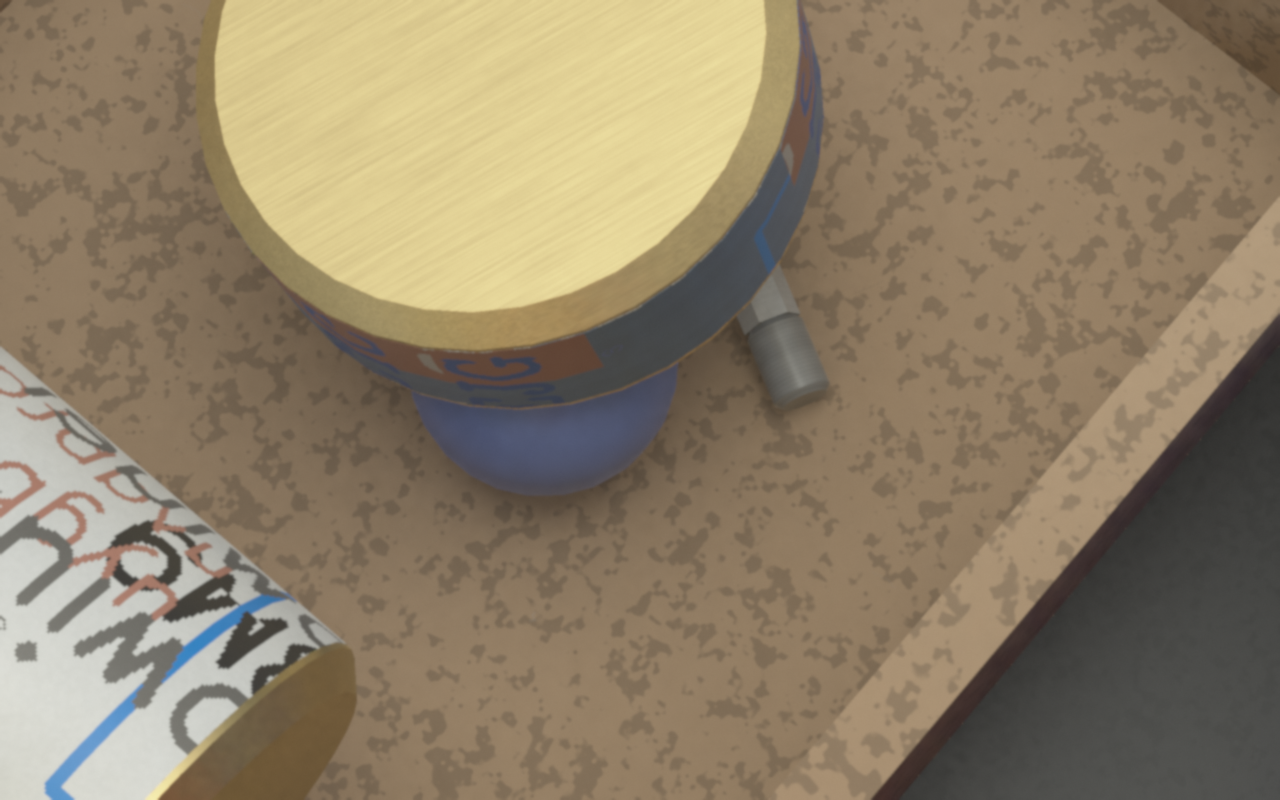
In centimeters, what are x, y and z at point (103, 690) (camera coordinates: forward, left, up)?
(39.0, 6.3, -3.4)

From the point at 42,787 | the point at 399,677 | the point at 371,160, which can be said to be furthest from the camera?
the point at 399,677

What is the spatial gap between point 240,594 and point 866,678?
126 millimetres

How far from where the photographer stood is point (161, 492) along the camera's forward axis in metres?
0.42

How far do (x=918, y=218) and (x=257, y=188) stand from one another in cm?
11.9

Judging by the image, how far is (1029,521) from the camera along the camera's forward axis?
1.425 feet

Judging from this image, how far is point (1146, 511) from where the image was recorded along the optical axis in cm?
51.4

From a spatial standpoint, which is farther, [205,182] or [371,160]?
[205,182]

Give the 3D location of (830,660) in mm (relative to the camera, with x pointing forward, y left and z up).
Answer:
(503, -29, -40)

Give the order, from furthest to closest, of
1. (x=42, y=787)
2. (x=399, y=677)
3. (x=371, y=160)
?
1. (x=399, y=677)
2. (x=371, y=160)
3. (x=42, y=787)

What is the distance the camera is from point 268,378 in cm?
51.5

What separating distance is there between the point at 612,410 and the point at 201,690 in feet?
0.34

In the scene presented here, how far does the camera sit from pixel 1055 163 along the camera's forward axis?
0.52 metres

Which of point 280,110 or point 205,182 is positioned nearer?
point 280,110

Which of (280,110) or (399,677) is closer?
(280,110)

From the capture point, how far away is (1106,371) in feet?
1.69

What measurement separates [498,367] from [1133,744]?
4.87 inches

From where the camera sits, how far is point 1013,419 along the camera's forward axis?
1.681 feet

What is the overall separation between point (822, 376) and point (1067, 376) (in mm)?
39

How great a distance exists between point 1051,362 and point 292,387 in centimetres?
11.8

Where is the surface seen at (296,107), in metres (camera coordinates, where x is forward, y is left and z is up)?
(0.452, 0.047, 0.040)

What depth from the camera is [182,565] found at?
40.7 cm

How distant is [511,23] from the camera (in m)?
0.45
